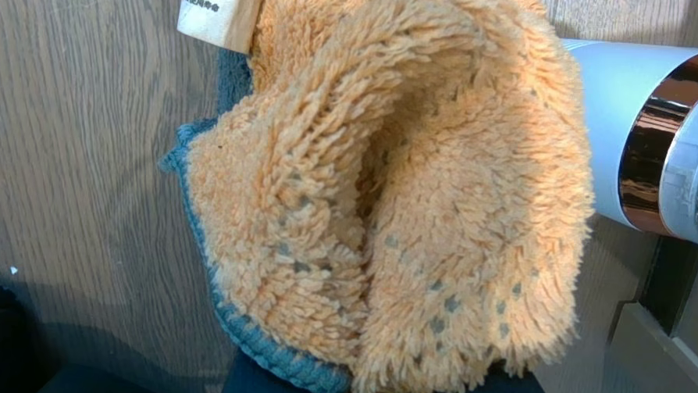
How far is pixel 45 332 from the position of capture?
475mm

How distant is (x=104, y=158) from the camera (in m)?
0.409

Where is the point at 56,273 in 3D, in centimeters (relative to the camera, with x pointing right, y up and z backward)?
(-27.4, -7.1, -45.0)

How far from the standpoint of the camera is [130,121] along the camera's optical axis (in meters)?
0.397

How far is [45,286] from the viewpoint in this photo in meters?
0.455

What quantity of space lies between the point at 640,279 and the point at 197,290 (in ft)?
1.338

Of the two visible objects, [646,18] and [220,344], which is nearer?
[646,18]

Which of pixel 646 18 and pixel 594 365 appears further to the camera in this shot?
pixel 594 365

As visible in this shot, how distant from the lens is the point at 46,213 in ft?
1.404

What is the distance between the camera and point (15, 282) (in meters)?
0.454

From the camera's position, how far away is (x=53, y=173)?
1.356ft

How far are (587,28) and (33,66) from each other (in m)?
0.417

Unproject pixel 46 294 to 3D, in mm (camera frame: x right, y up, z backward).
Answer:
(-290, -94, -459)

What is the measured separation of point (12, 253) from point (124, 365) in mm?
153

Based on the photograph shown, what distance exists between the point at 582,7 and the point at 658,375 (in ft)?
1.008

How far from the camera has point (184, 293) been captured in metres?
0.460
